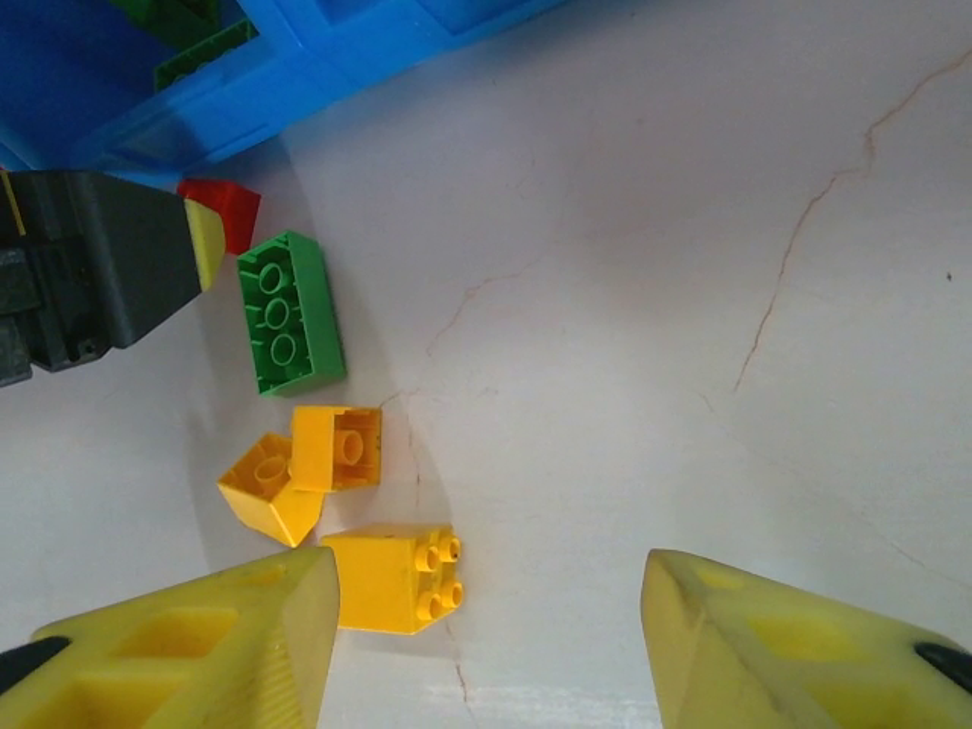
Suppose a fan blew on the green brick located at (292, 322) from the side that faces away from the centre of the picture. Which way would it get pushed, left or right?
right

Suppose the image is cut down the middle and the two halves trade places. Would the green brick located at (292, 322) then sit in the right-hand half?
yes

